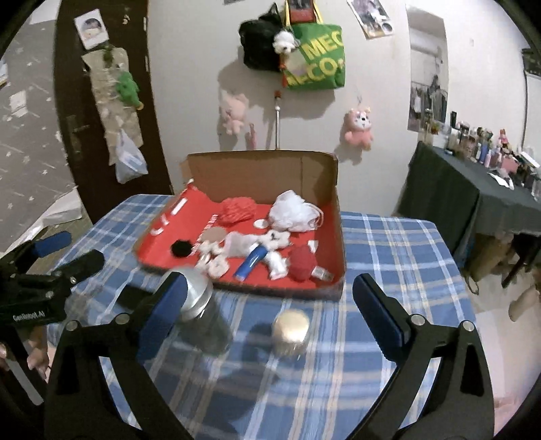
* **depth at the point at 141,354 (m):** 0.052
* **true distance the open cardboard box at 264,169 to the small gold-lidded jar at 290,330 (m):** 0.362
* **the small gold-lidded jar at 290,330 depth (m):** 0.188
* **the open cardboard box at 264,169 camera range (m):** 0.471
* **shallower of the point at 150,368 and the silver-capped jar at 200,311:** silver-capped jar at 200,311
* **estimated depth of the point at 397,198 (m):** 1.293
